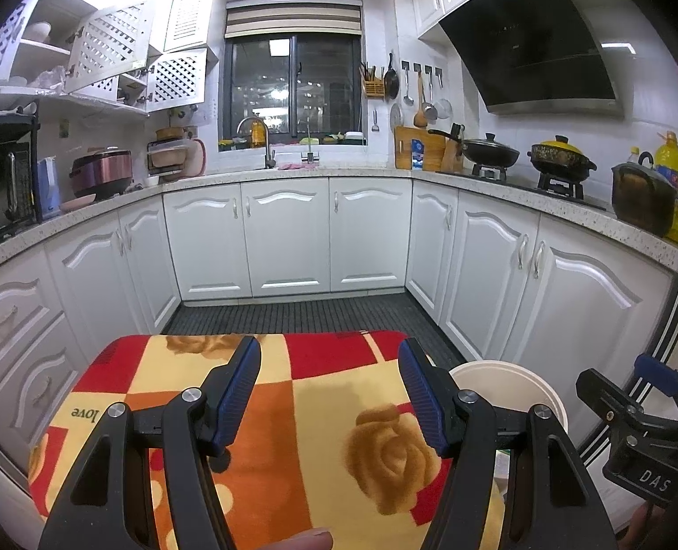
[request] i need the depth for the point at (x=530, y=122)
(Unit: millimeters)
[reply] From the lens, the point at (x=530, y=122) is about 1014 millimeters away.
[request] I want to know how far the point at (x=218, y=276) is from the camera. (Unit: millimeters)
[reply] In camera coordinates, the point at (x=218, y=276) has a depth of 1453 millimeters.
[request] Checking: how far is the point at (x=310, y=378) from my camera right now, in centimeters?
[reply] From where the picture was taken, the point at (x=310, y=378) is about 35.6 centimeters away.
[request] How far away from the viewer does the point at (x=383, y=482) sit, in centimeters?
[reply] The point at (x=383, y=482) has a depth from the camera of 21.1 centimeters.
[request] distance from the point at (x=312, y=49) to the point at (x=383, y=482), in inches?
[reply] The estimated distance from the point at (x=383, y=482) to the point at (x=312, y=49) is 94.9 inches.
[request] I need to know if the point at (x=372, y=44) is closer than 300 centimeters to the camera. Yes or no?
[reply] yes
